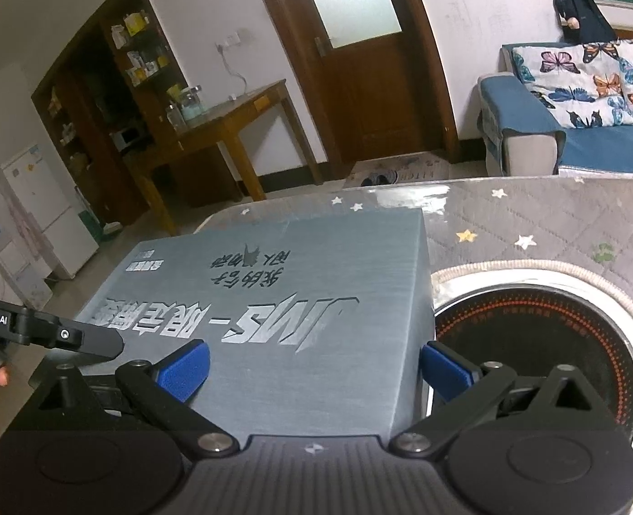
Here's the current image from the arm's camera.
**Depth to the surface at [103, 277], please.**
248.7cm

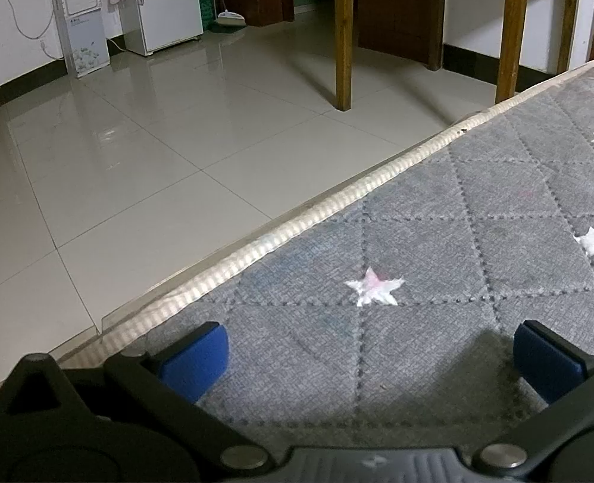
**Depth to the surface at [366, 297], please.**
16.6cm

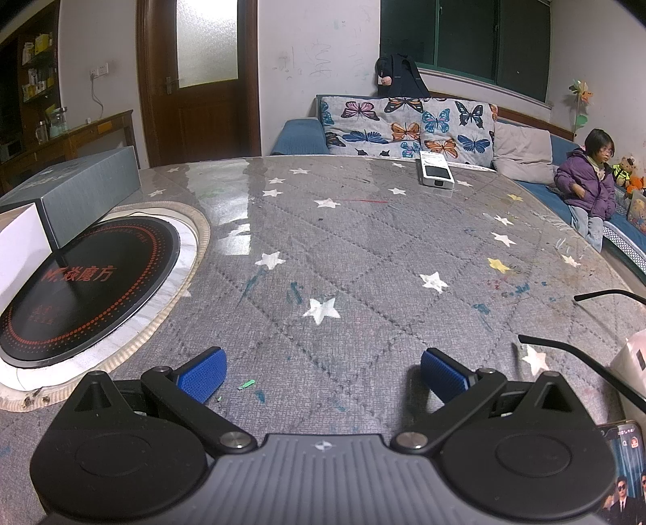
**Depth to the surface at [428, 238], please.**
26.9cm

